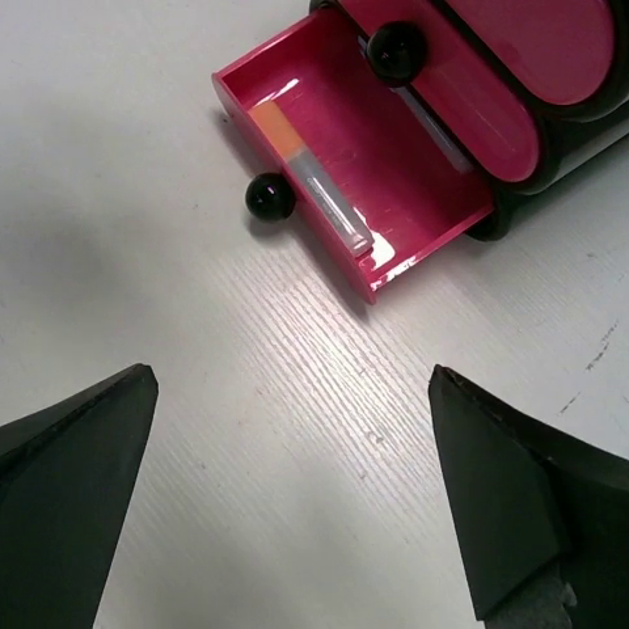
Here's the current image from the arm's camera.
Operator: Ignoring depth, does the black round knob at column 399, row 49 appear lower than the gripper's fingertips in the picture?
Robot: No.
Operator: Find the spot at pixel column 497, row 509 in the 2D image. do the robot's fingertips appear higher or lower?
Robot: The robot's fingertips are higher in the 2D image.
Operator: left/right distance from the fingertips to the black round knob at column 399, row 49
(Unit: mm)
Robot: 47 millimeters to the right, more or less.
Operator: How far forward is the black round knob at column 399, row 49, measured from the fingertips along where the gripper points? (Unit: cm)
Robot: Approx. 18.1 centimeters.
